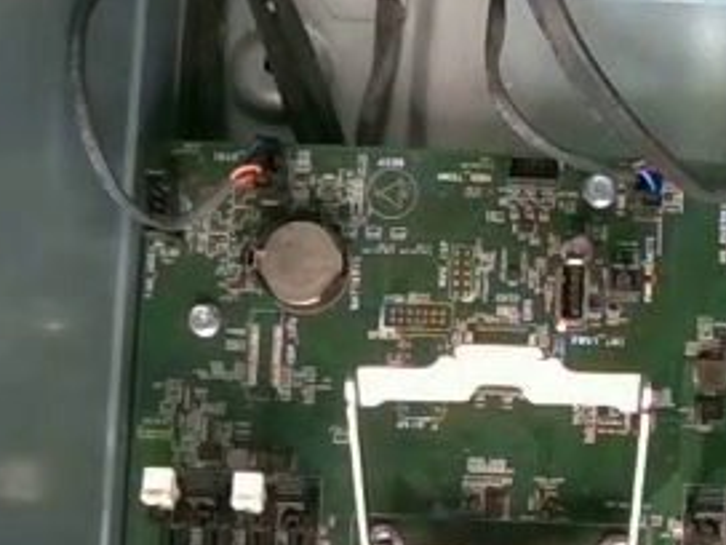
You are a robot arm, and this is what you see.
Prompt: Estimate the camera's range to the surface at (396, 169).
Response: 10.4in

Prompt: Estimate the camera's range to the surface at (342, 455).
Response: 10.0in

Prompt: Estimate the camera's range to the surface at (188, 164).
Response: 10.7in

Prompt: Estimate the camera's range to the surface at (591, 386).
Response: 9.8in

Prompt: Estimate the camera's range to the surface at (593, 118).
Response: 10.8in

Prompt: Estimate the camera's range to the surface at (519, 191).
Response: 10.2in

